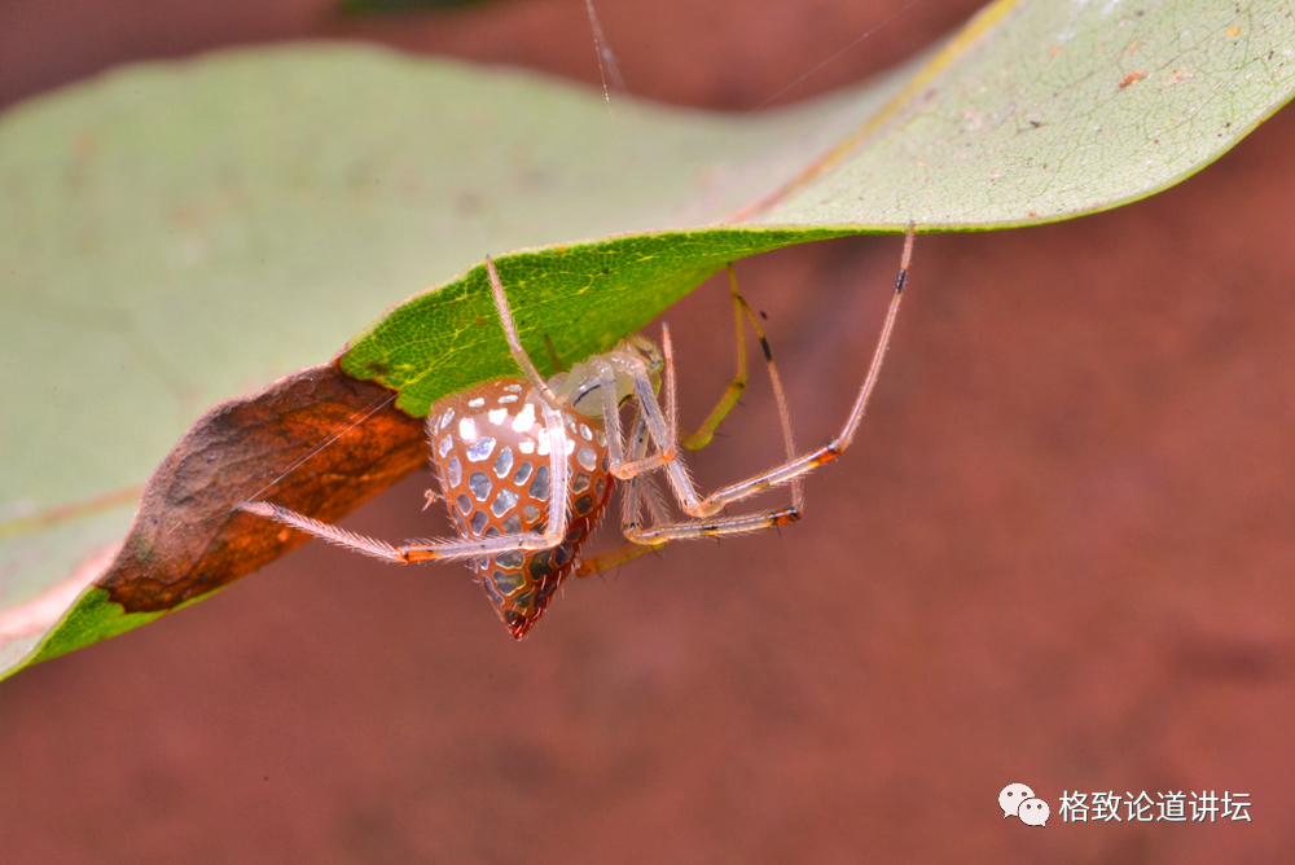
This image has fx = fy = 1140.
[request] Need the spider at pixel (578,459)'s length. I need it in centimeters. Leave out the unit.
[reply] 1.1
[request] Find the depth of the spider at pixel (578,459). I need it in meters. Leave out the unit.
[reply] 0.020
